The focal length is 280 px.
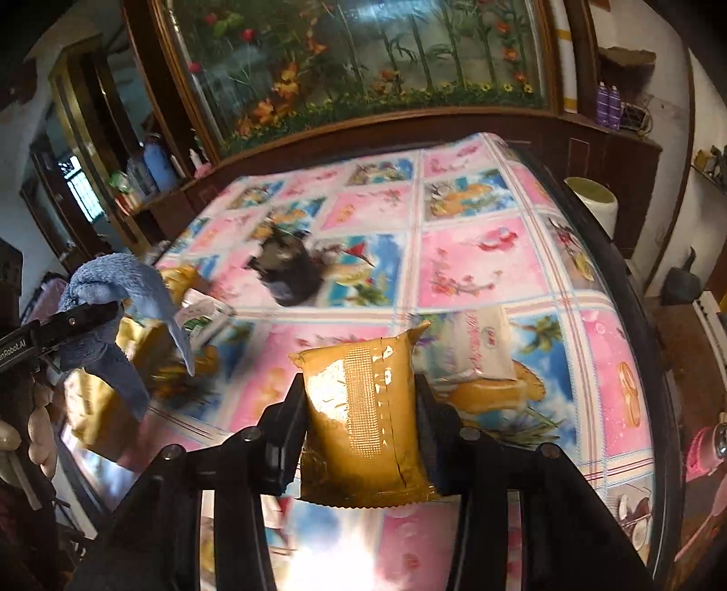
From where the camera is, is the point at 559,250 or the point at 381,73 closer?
the point at 559,250

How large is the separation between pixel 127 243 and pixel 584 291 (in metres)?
2.81

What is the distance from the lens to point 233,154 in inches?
50.72

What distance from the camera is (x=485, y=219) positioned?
0.31m

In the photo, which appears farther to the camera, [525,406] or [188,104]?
[188,104]

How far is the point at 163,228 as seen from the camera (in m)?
1.51

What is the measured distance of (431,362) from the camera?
210 millimetres

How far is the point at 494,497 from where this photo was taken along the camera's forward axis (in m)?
0.05

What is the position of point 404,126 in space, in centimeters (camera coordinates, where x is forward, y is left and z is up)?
(104.4, -19.8, 80.9)

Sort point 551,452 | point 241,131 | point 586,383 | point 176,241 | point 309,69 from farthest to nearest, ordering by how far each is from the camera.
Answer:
point 241,131 → point 309,69 → point 176,241 → point 586,383 → point 551,452

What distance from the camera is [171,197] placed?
1.32 metres

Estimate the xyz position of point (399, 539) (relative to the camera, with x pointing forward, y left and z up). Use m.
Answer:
(0.131, -0.025, -0.146)

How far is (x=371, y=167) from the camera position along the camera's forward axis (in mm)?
534

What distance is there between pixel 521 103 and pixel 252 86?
1287 millimetres

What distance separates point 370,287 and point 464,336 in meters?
0.12

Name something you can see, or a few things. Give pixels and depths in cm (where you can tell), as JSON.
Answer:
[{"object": "mustard-yellow soft packet", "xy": [359, 418], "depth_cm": 9.9}, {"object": "white tissue pack", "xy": [482, 346], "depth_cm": 19.9}, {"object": "white bin", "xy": [595, 200]}, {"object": "glossy pink-and-blue patterned cloth", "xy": [477, 255], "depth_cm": 27.6}]

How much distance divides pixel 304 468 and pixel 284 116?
1.50 metres

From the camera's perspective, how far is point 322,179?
1.798 feet
